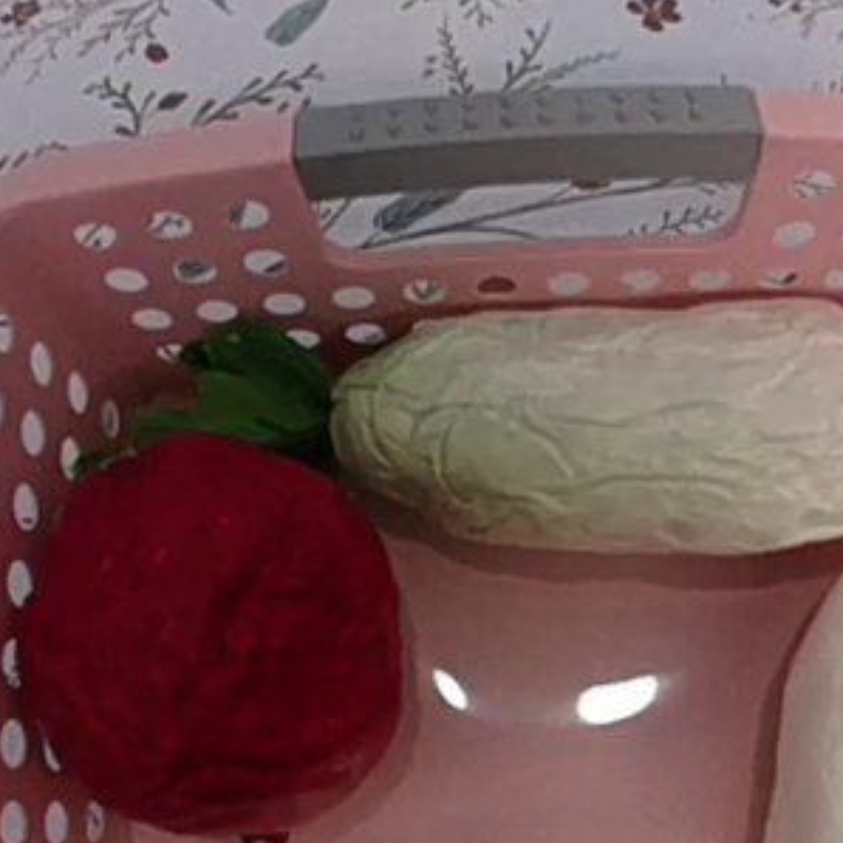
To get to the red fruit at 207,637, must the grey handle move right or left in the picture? Left
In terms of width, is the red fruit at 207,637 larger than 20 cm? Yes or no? No
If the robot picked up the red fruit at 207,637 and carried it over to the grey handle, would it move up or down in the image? Up
